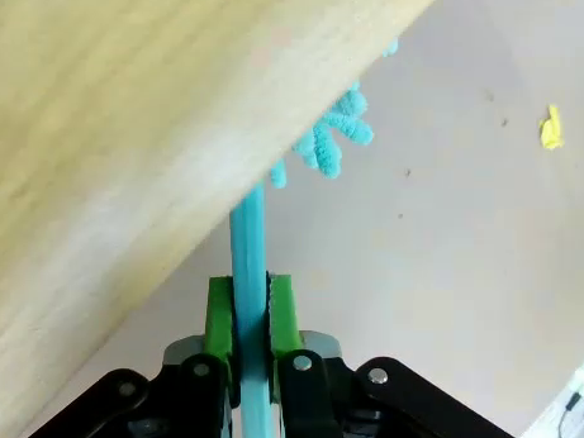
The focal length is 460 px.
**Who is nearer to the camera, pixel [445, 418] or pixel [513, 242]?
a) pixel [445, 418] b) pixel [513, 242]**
a

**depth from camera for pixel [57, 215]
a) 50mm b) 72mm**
b

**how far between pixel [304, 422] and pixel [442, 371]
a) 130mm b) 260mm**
b

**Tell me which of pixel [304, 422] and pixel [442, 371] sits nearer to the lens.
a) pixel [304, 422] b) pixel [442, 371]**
a

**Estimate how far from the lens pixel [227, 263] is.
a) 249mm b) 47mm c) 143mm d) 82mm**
a

